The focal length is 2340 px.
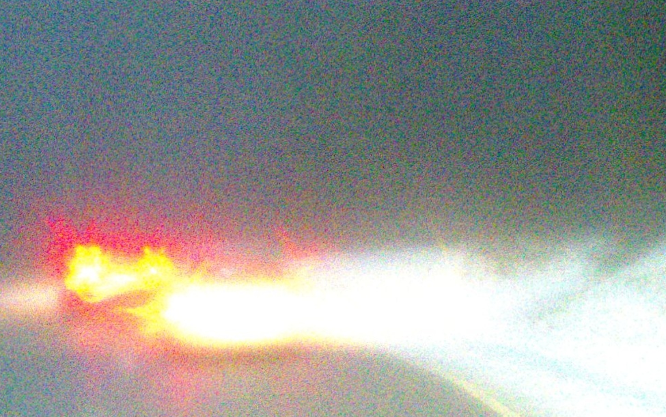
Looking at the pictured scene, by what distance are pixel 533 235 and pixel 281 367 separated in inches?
725

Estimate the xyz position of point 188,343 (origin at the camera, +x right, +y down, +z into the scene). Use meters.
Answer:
(-1.67, 1.55, 27.22)

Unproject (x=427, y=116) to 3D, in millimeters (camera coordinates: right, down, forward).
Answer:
(2167, -2078, 53323)

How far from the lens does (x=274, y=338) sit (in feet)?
89.4

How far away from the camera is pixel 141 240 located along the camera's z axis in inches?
1778

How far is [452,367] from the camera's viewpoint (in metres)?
25.2

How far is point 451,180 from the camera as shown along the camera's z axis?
48589 mm

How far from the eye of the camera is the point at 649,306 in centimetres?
2897

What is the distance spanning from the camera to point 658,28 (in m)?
35.7

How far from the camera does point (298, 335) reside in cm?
2731

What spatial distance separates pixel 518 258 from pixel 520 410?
83.4 ft

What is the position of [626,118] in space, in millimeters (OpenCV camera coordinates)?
(4581, -1404, 36495)

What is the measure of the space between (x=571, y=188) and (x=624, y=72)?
9008mm

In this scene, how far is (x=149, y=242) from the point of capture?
147 feet

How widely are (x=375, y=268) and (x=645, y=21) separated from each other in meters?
12.4

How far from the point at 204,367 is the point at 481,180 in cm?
2177

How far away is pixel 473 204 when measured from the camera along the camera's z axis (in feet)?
156
